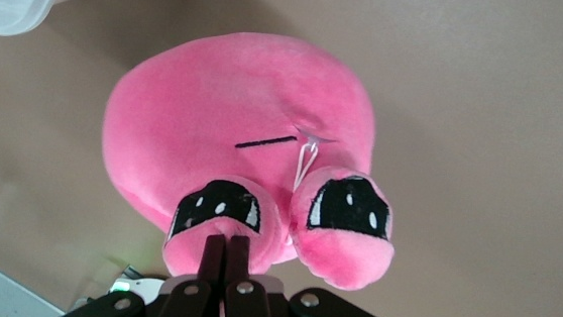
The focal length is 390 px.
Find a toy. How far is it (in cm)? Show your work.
Pixel: (238, 133)
Opposite edges: (104, 145), (369, 166)
Apparent span = sqrt((369 - 104)**2 + (166 - 145)**2) = 266 px
Real span ~ 16.0 cm
Distance = focal length * real span / apparent span = 390 * 16.0 / 266 = 23.5 cm
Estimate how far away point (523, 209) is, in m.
0.54
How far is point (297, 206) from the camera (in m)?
0.18
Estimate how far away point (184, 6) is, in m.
0.50
